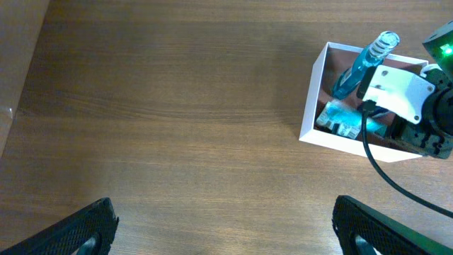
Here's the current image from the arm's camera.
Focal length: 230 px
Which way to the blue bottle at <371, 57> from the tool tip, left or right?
right
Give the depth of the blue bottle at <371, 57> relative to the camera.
390 millimeters
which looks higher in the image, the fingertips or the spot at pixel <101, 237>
the fingertips
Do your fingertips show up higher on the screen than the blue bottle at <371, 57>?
no
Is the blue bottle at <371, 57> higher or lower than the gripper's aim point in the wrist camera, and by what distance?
10 millimeters up
